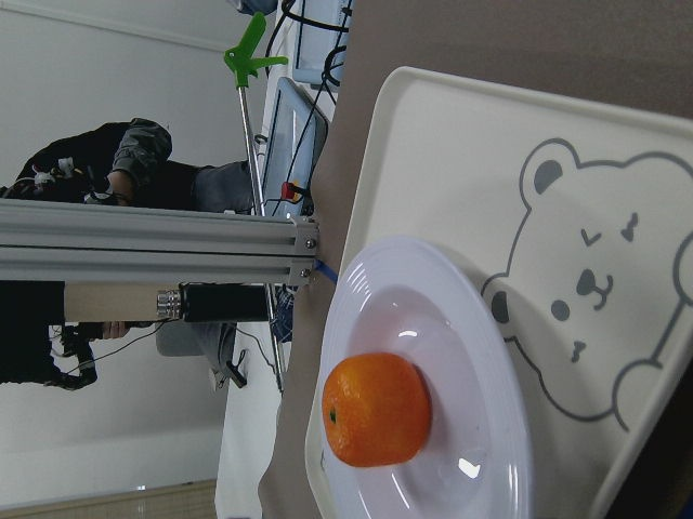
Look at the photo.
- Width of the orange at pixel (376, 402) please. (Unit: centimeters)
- approx. 7 centimeters
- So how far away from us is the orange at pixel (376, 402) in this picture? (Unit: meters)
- approx. 0.29 meters
